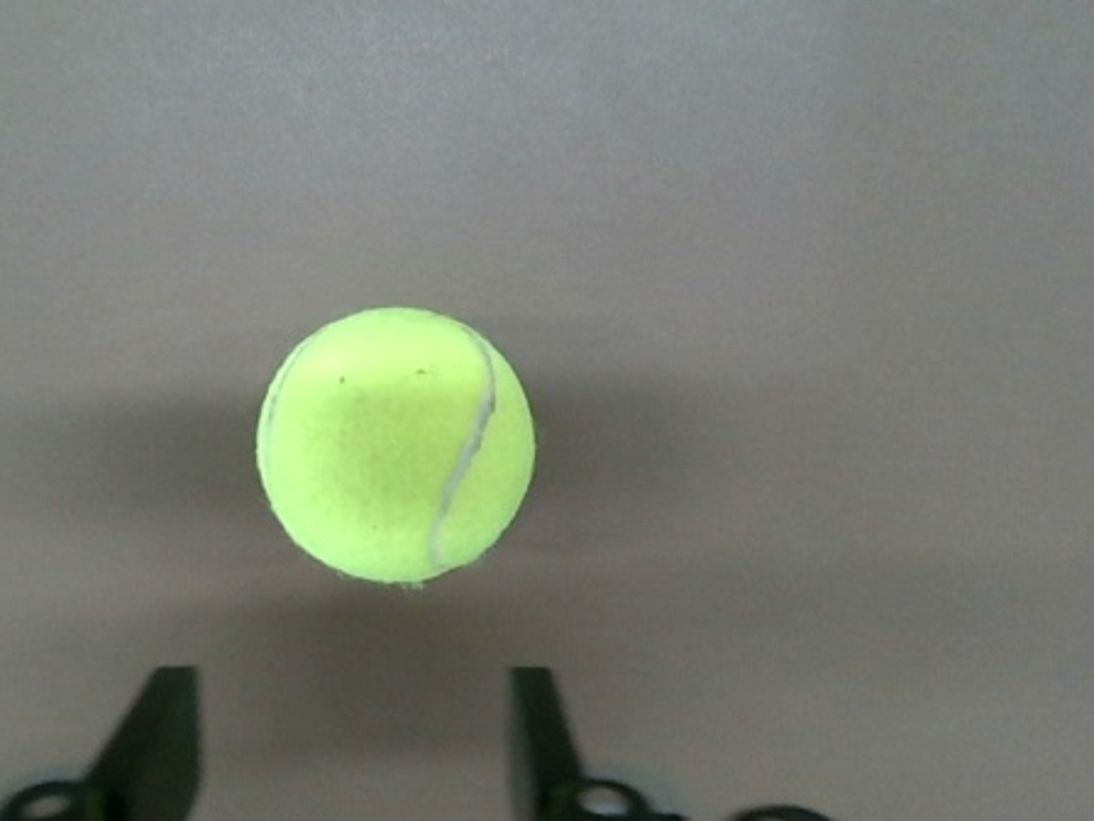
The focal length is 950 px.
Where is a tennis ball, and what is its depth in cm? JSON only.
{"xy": [394, 431], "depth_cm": 20.4}
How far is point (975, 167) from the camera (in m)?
0.250
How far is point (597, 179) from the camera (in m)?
0.250
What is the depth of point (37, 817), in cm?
11.2
